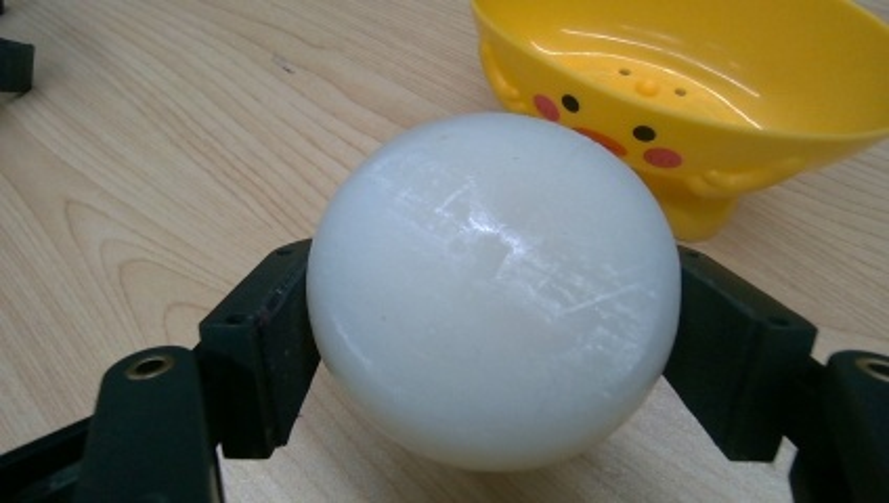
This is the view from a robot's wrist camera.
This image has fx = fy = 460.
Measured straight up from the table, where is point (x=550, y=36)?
Approx. 0.030m

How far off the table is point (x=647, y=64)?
Approx. 0.024m

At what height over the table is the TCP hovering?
Approx. 0.038m

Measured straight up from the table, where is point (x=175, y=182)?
Approx. 0.000m

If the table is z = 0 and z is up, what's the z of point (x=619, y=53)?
Approx. 0.024m

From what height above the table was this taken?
Approx. 0.139m

